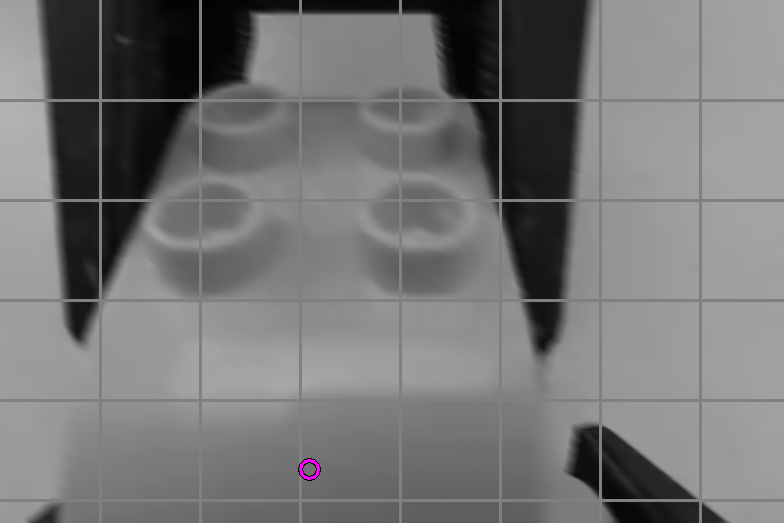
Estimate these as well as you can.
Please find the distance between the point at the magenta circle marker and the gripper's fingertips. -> About 5 cm
